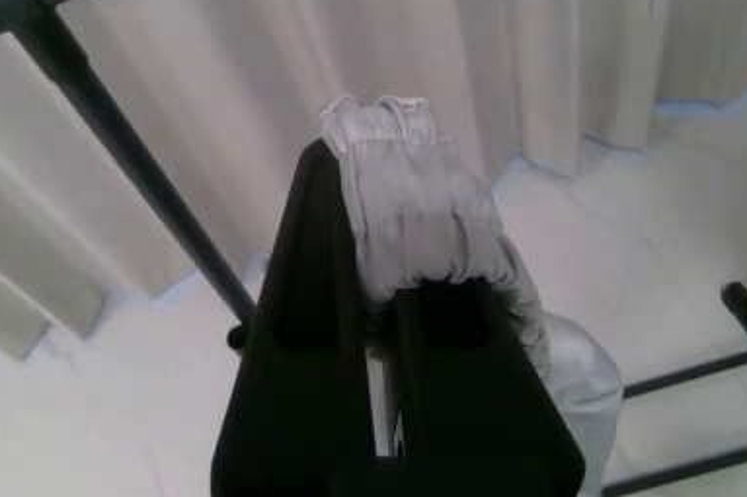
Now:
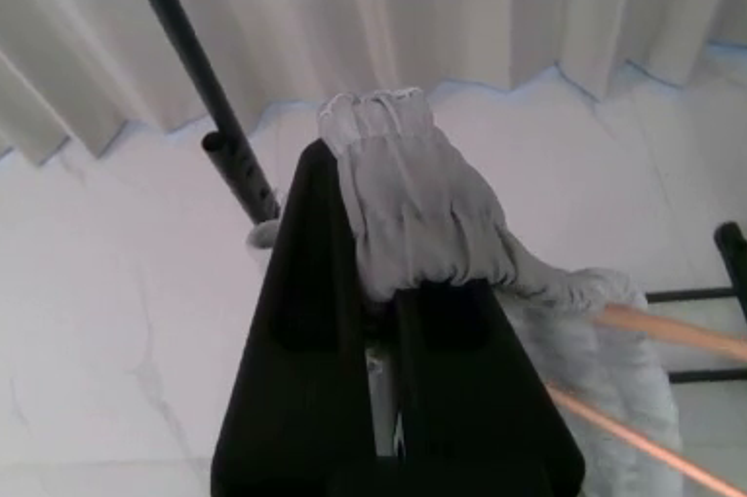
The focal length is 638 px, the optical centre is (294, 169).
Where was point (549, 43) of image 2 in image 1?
[512, 139]
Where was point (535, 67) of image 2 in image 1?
[503, 161]
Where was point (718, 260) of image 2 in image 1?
[734, 322]
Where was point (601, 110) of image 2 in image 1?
[575, 189]
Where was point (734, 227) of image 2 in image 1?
[738, 286]
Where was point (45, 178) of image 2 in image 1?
[30, 369]
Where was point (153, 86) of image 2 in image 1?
[131, 253]
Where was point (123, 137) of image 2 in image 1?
[108, 311]
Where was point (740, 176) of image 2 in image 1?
[726, 232]
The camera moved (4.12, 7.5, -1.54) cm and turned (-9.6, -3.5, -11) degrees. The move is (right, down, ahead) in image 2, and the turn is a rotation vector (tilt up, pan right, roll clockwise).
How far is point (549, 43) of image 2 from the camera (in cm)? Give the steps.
Match in image 1: (512, 139)
Lens distortion: small
Corrected for the turn = (512, 139) rotated by (9.6, 3.5, 11) degrees = (573, 77)
Disparity in y = 77 - 43 = 34 px
Pixels from centre = 77 - 169 = -92 px
Depth = (focal length × move down - pixels from centre × move ahead) / disparity = (638 × 7.5 - (-92) × (-1.54)) / 34 = (4785 - 141.68) / 34 = 4643.32 / 34 = 136.6 cm
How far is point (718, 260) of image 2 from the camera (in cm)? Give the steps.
Match in image 1: (734, 322)
Lens distortion: too large to triangulate
Depth ≈ 114.9 cm
